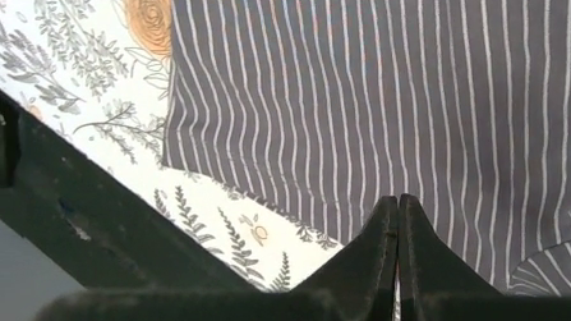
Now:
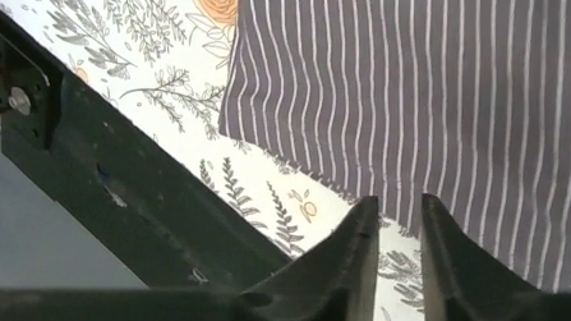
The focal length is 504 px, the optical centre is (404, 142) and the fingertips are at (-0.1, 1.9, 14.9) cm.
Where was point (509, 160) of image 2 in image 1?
[436, 176]
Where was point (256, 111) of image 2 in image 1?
[195, 141]
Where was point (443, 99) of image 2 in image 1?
[369, 119]
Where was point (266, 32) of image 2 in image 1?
[197, 62]
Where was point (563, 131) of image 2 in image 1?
[483, 145]
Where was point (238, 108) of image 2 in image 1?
[178, 139]
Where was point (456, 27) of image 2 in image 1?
[373, 49]
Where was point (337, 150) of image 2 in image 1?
[276, 174]
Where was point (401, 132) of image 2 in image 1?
[334, 154]
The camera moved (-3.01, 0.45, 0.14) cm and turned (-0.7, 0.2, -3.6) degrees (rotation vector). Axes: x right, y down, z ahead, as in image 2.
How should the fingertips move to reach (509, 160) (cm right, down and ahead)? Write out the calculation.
Same point in image 1: (436, 176)
Lens distortion: small
Corrected for the turn = (436, 176) rotated by (0.7, -0.2, 3.6) degrees = (432, 172)
Shift in x = 432 - 509 = -77 px
Pixels from centre = 432 - 404 = 28 px
Depth = (focal length * move right - pixels from centre * move ahead) / shift = (504 * (-3.01) - 28 * 0.14) / (-77) = (-1517.04 - 3.92) / (-77) = -1520.96 / (-77) = 19.8 cm
Right of the camera = (x - centre x) * depth / focal length = (509 - 404) * 19.8 / 504 = 4.1 cm
Down from the camera = (y - centre y) * depth / focal length = (160 - 142) * 19.8 / 504 = 0.7 cm
Offset = (right, down, depth) - fingertips = (4.1, 0.7, 19.8) - (-0.1, 1.9, 14.9) = (4.2, -1.2, 4.9) cm
Between the fingers? no
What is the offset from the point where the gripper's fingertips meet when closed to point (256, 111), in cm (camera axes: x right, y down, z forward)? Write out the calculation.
Same point in image 1: (195, 141)
Lens distortion: small
Corrected for the turn = (195, 141) rotated by (0.7, -0.2, 3.6) degrees = (194, 122)
Shift in x = 194 - 256 = -62 px
Pixels from centre = 194 - 404 = -210 px
Depth = (focal length * move right - pixels from centre * move ahead) / shift = (504 * (-3.01) - (-210) * 0.14) / (-62) = (-1517.04 - (-29.4)) / (-62) = -1487.64 / (-62) = 24.0 cm
Right of the camera = (x - centre x) * depth / focal length = (256 - 404) * 24.0 / 504 = -7.0 cm
Down from the camera = (y - centre y) * depth / focal length = (111 - 142) * 24.0 / 504 = -1.5 cm
Offset = (right, down, depth) - fingertips = (-7.0, -1.5, 24.0) - (-0.1, 1.9, 14.9) = (-6.9, -3.4, 9.1) cm
Between the fingers? no
